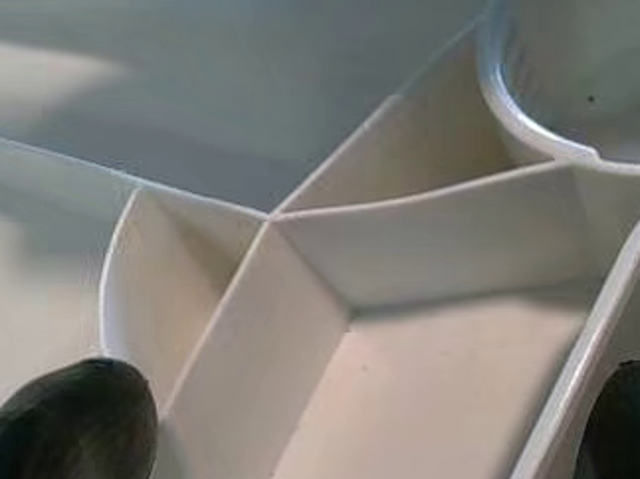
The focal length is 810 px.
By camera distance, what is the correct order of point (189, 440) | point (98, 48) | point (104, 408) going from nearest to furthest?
point (104, 408) < point (189, 440) < point (98, 48)

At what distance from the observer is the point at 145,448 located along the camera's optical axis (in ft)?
0.312

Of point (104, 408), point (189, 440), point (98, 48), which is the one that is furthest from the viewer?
point (98, 48)

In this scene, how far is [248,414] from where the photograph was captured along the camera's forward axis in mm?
121

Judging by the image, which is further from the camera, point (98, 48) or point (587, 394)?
point (98, 48)

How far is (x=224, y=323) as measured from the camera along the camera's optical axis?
0.371ft

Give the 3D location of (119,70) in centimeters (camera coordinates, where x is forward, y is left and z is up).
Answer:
(20.5, 5.0, 4.2)

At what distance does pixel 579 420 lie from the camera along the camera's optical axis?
0.300 feet

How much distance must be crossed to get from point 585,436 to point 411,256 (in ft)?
0.129

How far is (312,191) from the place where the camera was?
0.439ft

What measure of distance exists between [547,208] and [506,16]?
34mm

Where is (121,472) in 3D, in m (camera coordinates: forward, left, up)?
(0.089, 0.022, -0.026)

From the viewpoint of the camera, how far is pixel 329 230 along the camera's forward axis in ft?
0.404

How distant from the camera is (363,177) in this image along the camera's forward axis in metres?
0.134

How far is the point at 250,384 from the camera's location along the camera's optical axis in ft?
0.398

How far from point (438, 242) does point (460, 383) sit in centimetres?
2.1

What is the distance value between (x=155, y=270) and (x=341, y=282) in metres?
0.033

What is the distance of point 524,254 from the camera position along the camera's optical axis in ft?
0.365

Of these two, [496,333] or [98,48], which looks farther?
[98,48]

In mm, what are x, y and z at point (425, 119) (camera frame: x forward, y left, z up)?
(135, -17, 20)

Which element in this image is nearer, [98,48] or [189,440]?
[189,440]

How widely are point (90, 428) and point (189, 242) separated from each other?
0.063 metres
